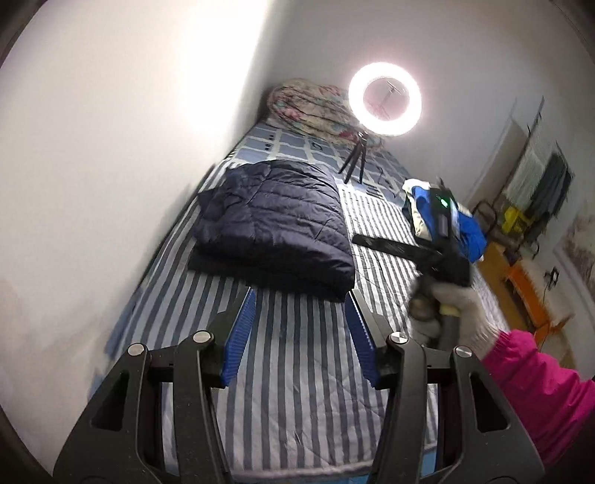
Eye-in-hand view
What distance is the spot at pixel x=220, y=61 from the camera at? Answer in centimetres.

35.8

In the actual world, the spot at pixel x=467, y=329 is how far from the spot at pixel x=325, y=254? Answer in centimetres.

21.6

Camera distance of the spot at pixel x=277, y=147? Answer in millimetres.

928

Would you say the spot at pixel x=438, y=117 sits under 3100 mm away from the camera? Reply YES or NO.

YES

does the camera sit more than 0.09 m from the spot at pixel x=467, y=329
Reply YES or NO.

YES

